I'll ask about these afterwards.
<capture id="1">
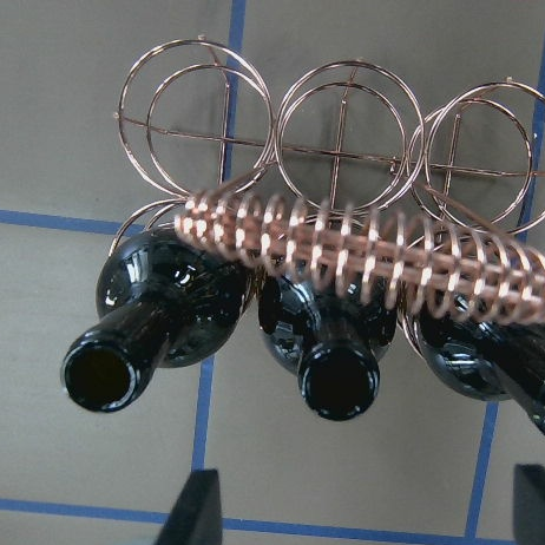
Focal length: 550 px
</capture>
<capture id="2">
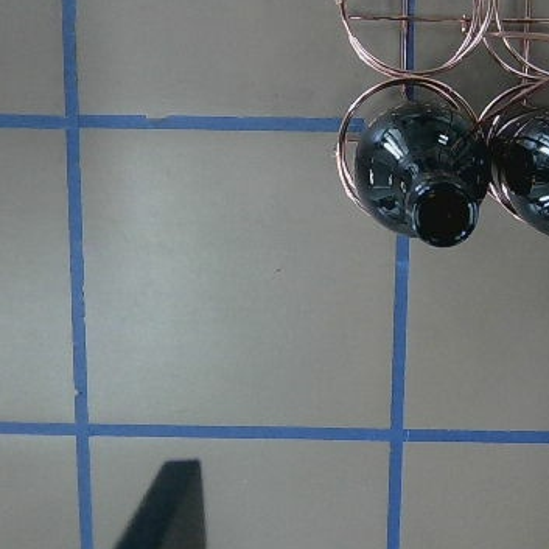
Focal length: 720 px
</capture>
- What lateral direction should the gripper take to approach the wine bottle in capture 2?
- right
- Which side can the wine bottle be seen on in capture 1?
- left
